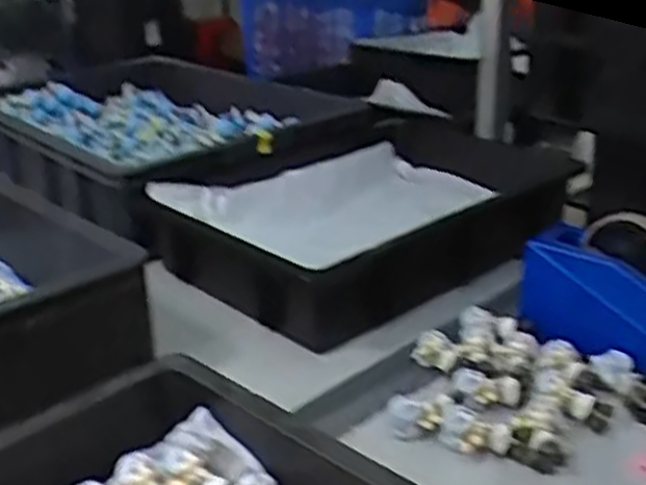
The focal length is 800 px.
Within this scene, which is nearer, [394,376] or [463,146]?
[394,376]

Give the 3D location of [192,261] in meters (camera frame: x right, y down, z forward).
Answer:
(-0.136, 0.020, 0.833)

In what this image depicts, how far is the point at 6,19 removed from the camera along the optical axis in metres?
2.120

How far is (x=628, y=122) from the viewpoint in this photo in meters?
0.674

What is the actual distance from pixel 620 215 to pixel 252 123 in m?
0.625

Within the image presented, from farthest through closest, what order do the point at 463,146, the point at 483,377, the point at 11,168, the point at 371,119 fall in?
the point at 11,168 → the point at 371,119 → the point at 463,146 → the point at 483,377

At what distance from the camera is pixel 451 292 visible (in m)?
0.772

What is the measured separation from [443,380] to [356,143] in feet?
1.543

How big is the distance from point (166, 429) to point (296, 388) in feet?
0.650

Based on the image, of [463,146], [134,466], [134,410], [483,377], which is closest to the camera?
[134,466]

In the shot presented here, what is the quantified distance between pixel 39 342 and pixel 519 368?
386mm

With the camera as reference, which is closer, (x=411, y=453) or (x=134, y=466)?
(x=134, y=466)

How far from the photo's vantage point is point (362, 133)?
3.468 ft

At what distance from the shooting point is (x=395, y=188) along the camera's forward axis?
97.4cm

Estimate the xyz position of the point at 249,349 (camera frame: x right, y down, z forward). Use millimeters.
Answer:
(-71, 102, 765)

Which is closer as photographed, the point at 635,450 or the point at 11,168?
the point at 635,450

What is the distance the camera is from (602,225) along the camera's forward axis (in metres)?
0.637

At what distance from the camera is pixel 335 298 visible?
2.406 feet

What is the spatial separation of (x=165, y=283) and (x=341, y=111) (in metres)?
0.355

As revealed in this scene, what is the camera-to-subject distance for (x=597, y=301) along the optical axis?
659 mm

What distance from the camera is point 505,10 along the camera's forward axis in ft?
3.370

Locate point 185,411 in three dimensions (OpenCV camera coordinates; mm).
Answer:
(-96, 118, 555)

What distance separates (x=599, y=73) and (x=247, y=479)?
18.48 inches
